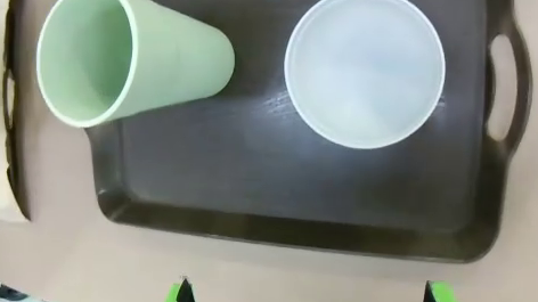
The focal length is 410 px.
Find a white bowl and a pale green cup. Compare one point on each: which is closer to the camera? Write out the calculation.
White bowl: at (365, 59), depth ≈ 32.4 cm
Pale green cup: at (120, 56), depth ≈ 29.4 cm
Depths: 29.4 < 32.4
Closer to the camera: pale green cup
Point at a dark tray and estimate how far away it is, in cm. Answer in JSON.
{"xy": [228, 164], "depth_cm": 38.3}
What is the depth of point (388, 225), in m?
0.359
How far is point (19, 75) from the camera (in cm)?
43.7
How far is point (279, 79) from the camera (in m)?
0.353
